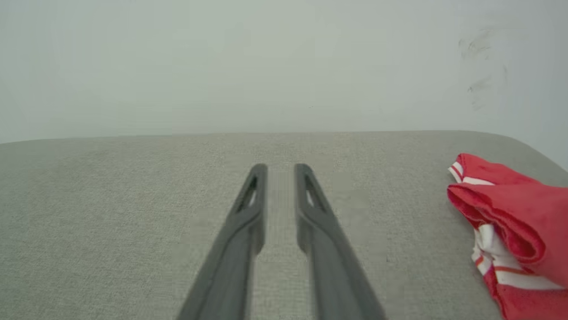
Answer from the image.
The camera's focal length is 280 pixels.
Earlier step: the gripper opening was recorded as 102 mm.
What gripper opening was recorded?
102 mm
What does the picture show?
A robot gripper points over a grey surface with a crumpled red and white cloth at the right and a pale wall behind.
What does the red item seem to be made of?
It seems to be made of fabric.
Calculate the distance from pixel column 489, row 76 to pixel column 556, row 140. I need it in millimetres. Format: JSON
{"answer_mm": 258}
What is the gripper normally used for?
It is used for grasping and moving objects.
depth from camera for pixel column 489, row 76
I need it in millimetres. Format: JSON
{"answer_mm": 593}
